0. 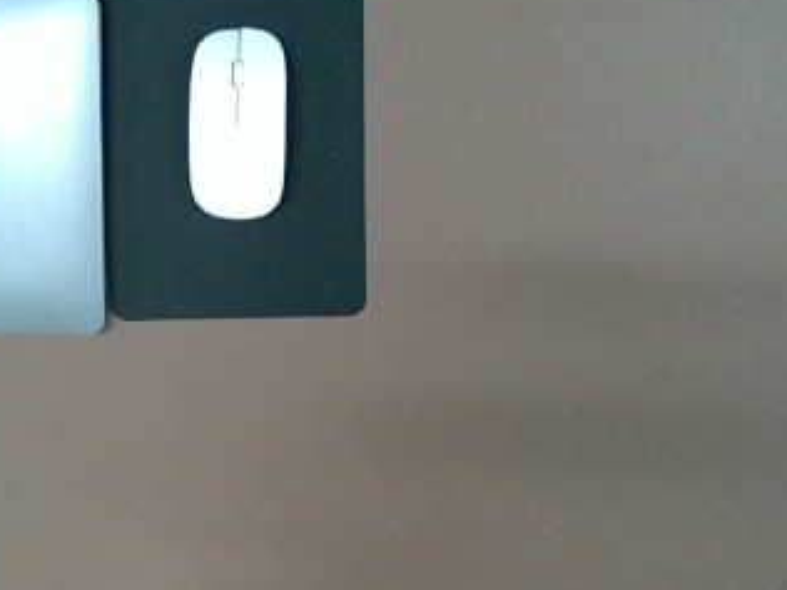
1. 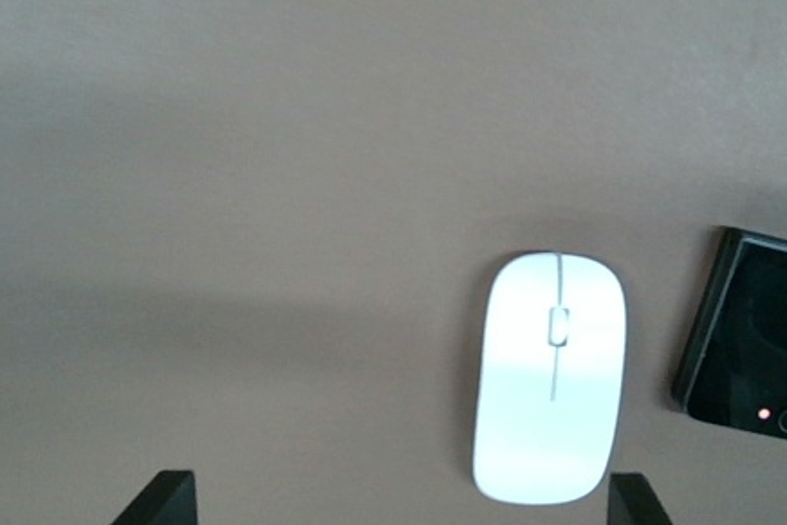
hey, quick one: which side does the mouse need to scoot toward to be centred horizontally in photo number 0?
right
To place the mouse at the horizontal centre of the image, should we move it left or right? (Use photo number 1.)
left
